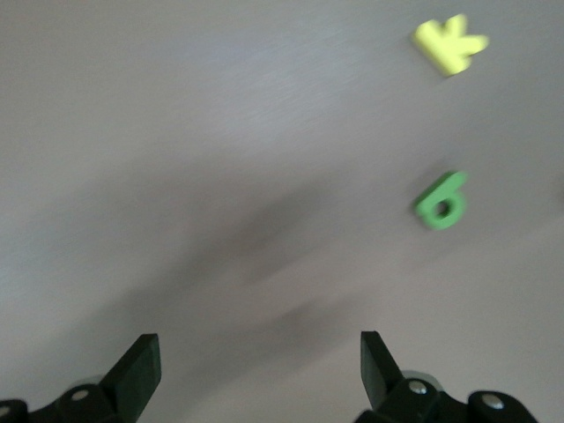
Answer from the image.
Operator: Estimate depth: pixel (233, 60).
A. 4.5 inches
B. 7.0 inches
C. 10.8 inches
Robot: B
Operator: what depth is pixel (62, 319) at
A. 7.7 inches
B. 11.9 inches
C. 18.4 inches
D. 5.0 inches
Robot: A
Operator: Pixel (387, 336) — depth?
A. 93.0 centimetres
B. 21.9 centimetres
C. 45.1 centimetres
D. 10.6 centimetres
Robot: B
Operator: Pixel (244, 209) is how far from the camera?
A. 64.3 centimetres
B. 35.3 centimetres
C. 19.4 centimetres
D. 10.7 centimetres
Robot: C
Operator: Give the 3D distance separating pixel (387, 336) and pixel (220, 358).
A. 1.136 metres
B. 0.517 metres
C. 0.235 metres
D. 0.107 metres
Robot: D
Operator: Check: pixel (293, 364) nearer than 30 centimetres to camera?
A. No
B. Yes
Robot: B
